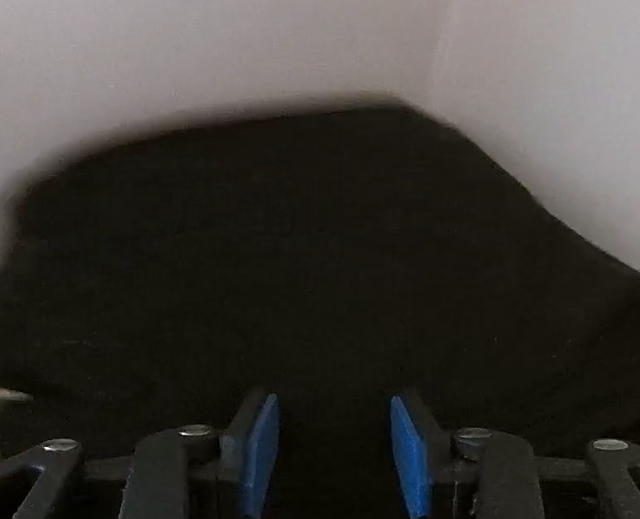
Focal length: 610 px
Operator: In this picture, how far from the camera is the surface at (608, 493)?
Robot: 3.0 inches
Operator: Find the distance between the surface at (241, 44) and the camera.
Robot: 14.8 inches
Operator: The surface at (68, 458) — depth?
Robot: 3.3 inches
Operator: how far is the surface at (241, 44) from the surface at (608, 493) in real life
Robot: 14.0 inches
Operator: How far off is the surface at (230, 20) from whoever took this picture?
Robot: 14.4 inches
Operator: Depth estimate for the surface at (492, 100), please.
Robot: 14.8 inches
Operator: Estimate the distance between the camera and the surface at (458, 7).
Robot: 15.4 inches
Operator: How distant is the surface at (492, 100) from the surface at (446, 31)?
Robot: 2.8 inches
